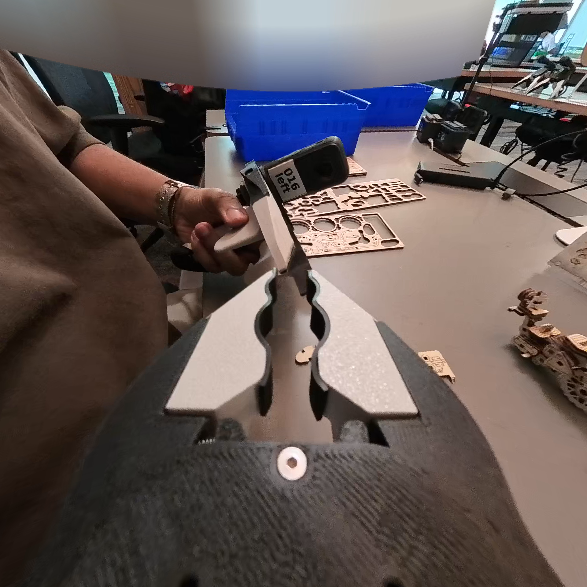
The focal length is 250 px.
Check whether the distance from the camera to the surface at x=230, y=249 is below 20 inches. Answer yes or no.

yes

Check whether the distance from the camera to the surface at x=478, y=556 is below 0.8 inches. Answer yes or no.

no

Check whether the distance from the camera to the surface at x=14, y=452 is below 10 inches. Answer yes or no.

yes

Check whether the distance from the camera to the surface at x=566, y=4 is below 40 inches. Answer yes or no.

no

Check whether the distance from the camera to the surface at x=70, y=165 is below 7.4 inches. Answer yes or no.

no

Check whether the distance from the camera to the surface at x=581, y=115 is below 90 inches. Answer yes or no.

yes

